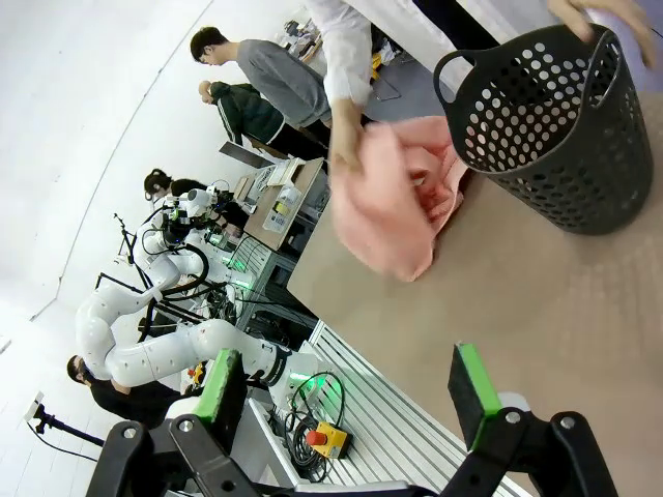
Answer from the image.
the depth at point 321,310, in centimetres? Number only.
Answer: 98.8
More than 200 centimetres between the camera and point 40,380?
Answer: yes
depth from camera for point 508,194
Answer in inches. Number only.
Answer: 23.5
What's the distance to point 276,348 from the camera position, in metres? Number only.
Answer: 1.089
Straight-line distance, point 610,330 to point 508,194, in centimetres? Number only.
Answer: 31.4
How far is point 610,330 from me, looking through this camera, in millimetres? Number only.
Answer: 353
